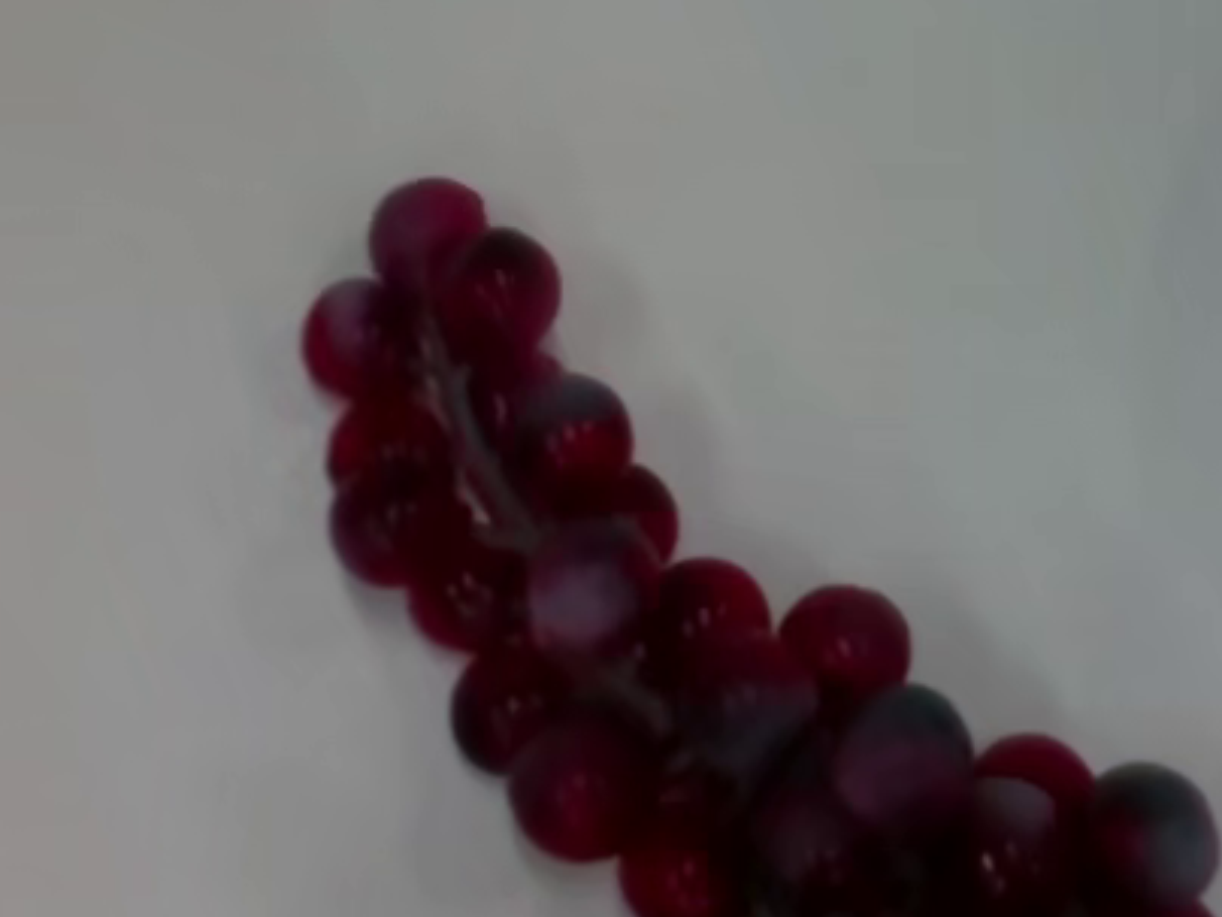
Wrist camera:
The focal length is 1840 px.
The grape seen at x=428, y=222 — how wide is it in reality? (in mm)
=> 16 mm
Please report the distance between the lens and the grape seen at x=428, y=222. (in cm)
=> 24.7 cm
